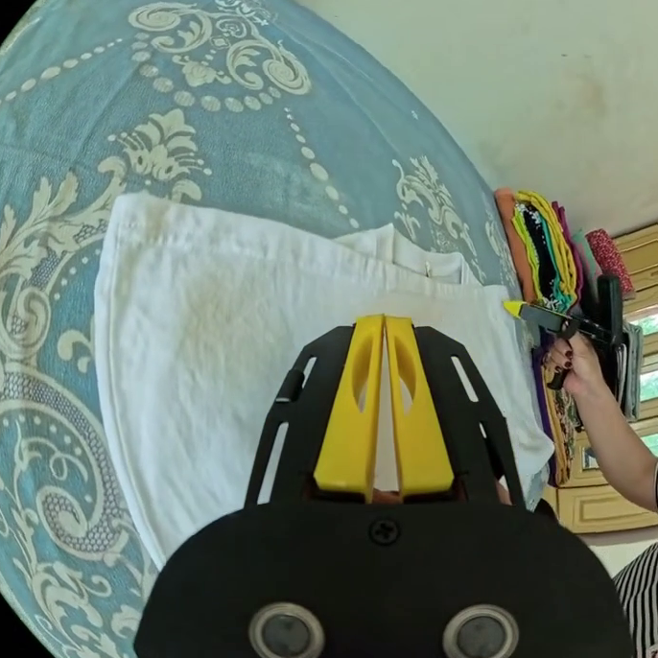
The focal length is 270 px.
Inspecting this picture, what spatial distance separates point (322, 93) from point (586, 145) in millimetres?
1151

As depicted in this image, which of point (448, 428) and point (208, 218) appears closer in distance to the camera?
point (448, 428)

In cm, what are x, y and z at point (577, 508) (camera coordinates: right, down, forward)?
(170.2, 133.5, 110.7)

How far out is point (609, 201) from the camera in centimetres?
85.4

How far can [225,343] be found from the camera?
0.519 feet

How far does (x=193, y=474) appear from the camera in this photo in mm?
126

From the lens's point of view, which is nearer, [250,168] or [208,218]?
[208,218]

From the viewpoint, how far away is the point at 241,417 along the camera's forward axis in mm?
152

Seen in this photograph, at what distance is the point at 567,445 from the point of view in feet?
1.95

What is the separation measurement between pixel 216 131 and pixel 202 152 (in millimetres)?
33

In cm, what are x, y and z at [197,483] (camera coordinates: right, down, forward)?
(-7.5, 8.2, 12.6)

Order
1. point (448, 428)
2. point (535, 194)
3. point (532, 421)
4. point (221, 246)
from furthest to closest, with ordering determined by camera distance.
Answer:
1. point (535, 194)
2. point (532, 421)
3. point (221, 246)
4. point (448, 428)

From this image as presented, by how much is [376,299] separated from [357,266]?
3.8cm

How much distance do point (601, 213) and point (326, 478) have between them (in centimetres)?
196.0

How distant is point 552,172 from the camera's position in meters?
0.80

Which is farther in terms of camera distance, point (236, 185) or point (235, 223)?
point (236, 185)

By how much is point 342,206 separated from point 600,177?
1469 mm

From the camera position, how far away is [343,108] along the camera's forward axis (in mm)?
335

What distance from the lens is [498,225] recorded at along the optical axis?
80.1 cm

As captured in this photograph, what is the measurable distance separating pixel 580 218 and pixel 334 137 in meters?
1.69

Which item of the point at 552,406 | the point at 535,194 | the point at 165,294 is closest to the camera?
the point at 165,294

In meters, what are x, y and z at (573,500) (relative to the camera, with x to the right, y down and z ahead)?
(1.683, 1.276, 1.162)

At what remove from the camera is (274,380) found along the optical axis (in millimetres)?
175
